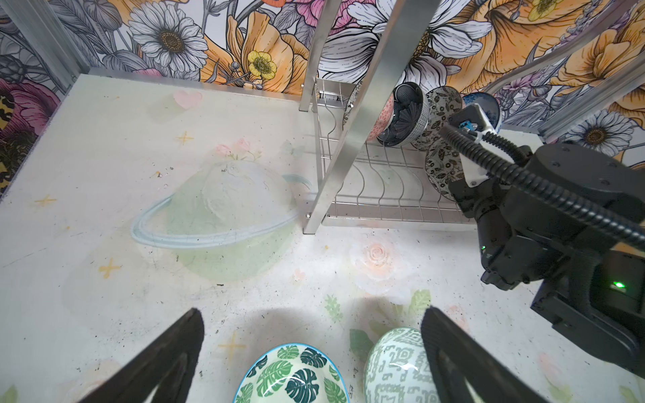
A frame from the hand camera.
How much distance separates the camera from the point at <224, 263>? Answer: about 32.6 cm
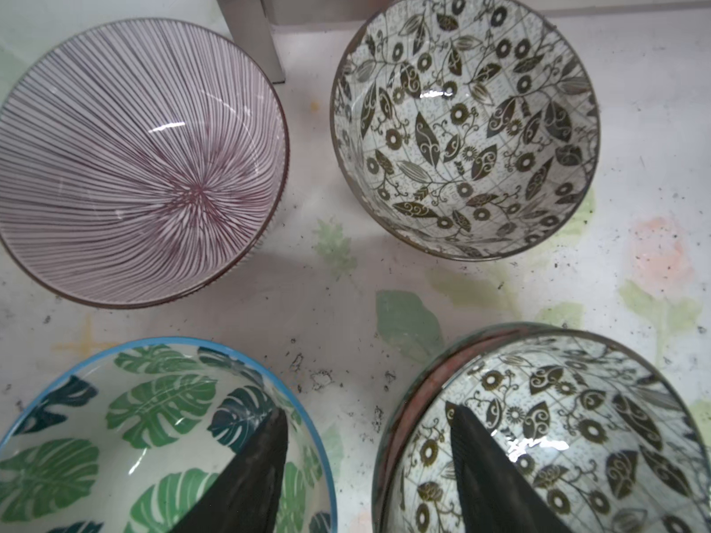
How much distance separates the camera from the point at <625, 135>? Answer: about 18.4 cm
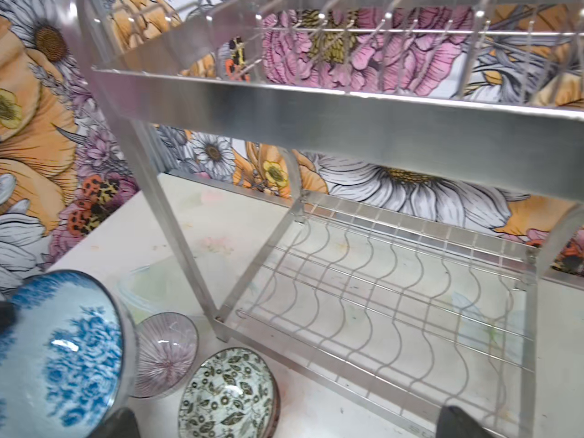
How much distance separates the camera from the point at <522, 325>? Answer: about 42.0 cm
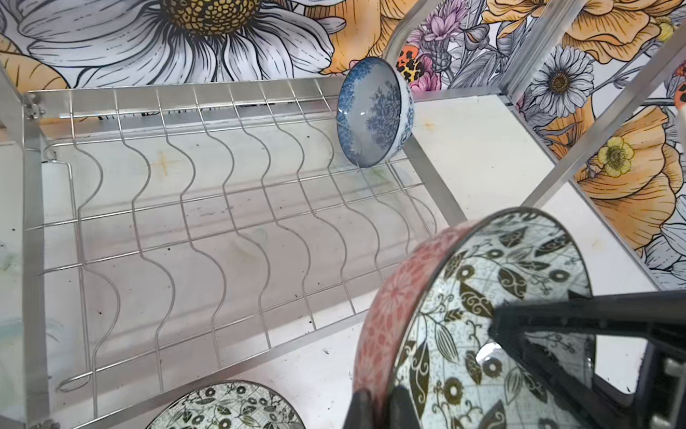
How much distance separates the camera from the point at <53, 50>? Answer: about 38.1 cm
